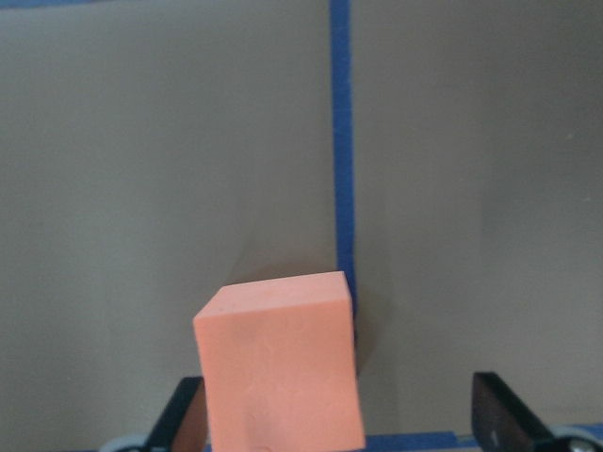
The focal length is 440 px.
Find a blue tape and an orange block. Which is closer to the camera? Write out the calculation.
Blue tape: pixel (346, 151), depth ≈ 21.3 cm
Orange block: pixel (275, 338), depth ≈ 16.3 cm
Comparison: 16.3 < 21.3
Answer: orange block
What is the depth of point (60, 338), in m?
0.226
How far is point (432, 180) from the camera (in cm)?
21.4
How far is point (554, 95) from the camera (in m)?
0.209
